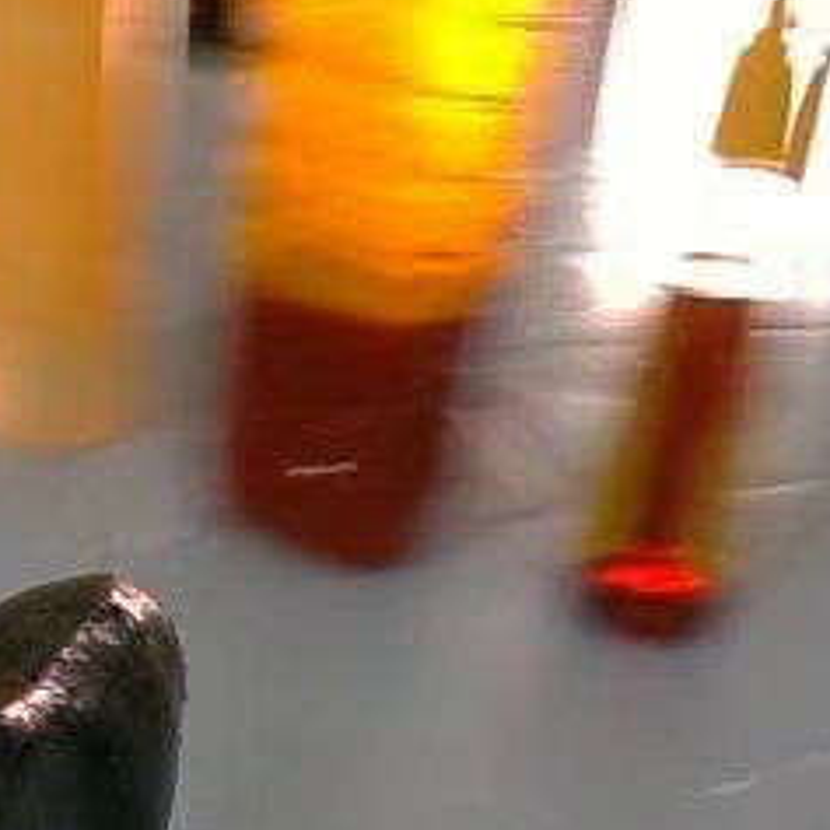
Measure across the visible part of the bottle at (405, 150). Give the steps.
Real size ≈ 5.9 cm
Opposite edges: (262, 120), (526, 176)
Size in the image = √((526 − 262)² + (176 − 120)²) = 270 px
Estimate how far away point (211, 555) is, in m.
0.332
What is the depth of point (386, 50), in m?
0.291
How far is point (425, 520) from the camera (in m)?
0.345
